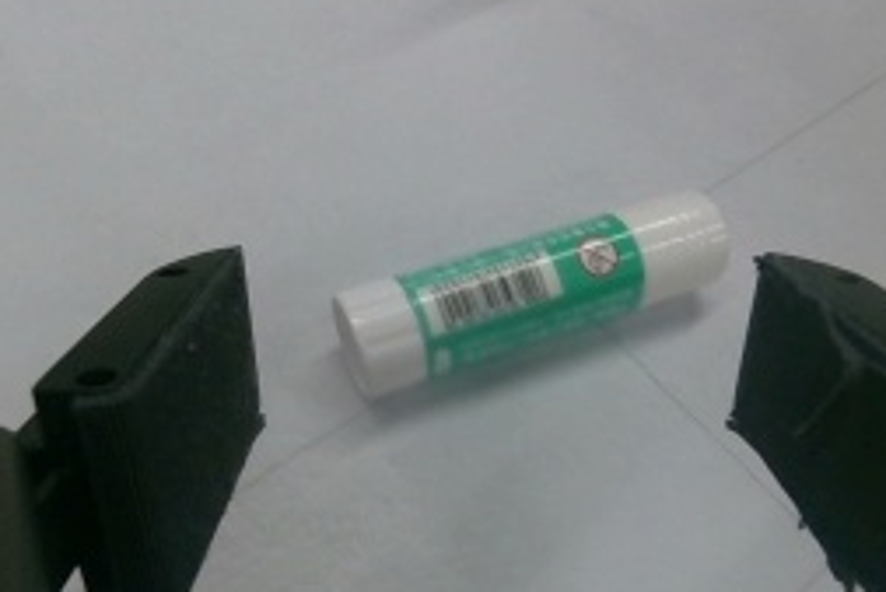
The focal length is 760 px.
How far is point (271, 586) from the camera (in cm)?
15.7
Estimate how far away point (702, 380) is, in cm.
19.0
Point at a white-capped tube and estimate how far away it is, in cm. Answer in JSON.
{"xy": [435, 320], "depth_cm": 16.7}
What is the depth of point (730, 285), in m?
0.205
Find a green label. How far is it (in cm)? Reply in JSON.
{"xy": [555, 281], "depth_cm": 17.4}
